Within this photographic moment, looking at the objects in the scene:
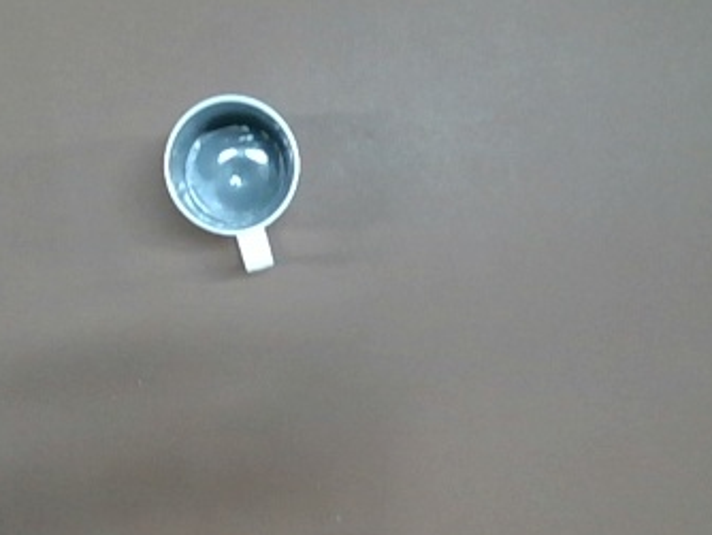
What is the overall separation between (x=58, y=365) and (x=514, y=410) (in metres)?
0.34

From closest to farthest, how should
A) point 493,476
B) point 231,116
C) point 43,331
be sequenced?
point 231,116 < point 43,331 < point 493,476

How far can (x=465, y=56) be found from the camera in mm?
609

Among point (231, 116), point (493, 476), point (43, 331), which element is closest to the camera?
point (231, 116)

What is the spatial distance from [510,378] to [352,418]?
0.400 ft

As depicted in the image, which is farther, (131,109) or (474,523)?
(474,523)

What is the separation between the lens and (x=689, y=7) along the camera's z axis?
0.62 meters

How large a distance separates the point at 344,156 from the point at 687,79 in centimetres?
25.2

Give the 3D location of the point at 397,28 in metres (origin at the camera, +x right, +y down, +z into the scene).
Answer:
(0.028, -0.166, 0.603)

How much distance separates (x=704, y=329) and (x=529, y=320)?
0.438ft

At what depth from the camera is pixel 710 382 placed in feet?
2.10

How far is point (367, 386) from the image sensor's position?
612 millimetres

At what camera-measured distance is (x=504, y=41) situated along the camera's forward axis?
0.61 metres

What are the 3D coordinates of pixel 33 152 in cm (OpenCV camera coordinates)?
(-23.0, -8.2, 58.1)

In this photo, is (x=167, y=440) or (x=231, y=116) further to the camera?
(x=167, y=440)

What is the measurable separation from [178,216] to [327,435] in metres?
0.20

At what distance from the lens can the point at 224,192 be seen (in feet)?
1.89

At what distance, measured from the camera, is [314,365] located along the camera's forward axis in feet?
1.99

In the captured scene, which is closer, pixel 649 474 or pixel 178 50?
pixel 178 50

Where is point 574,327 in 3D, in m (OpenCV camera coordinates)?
(0.161, 0.045, 0.626)

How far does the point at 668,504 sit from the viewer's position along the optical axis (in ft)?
2.10

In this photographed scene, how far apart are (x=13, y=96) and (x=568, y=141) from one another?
0.40m

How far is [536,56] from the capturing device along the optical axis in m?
0.61
